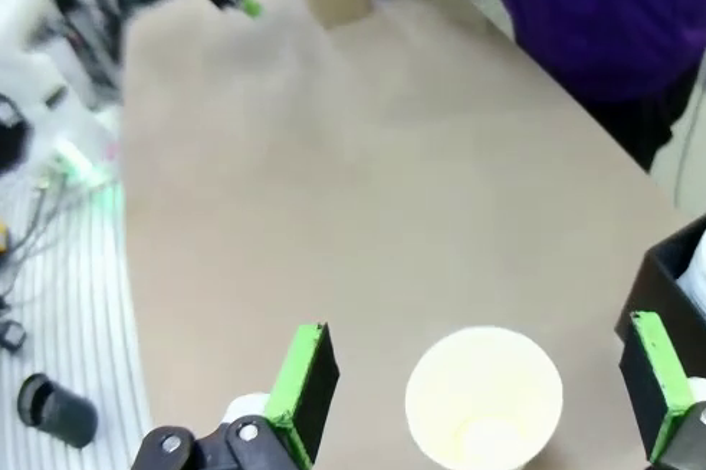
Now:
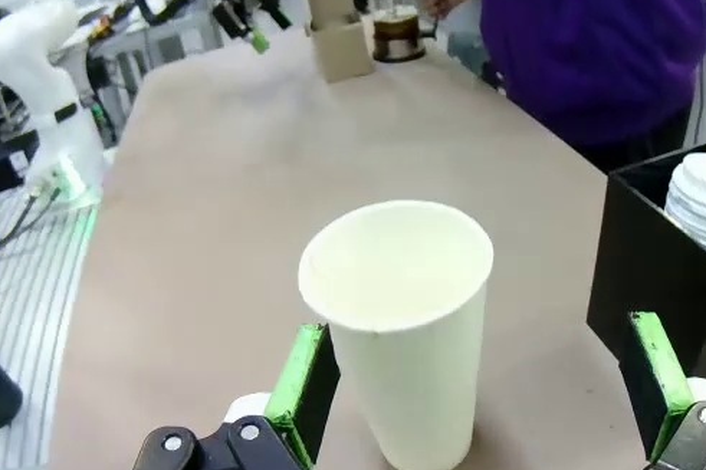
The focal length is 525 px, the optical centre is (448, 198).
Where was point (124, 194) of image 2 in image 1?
[145, 200]
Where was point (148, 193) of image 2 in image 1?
[170, 197]
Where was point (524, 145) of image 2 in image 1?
[539, 113]
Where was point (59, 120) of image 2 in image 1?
[50, 106]
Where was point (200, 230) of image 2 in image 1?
[236, 242]
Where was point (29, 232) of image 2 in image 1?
[46, 223]
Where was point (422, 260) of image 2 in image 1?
[486, 361]
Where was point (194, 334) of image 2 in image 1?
[263, 365]
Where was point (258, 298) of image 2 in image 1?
[313, 320]
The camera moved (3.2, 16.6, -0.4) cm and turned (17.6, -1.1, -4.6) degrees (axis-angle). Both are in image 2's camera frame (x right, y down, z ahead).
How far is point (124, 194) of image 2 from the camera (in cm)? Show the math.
Same point in image 1: (145, 200)
Lens distortion: too large to triangulate
Estimated depth ~ 61.1 cm
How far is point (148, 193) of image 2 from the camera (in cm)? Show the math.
Same point in image 1: (170, 197)
Lens distortion: too large to triangulate
Estimated depth ~ 61.0 cm
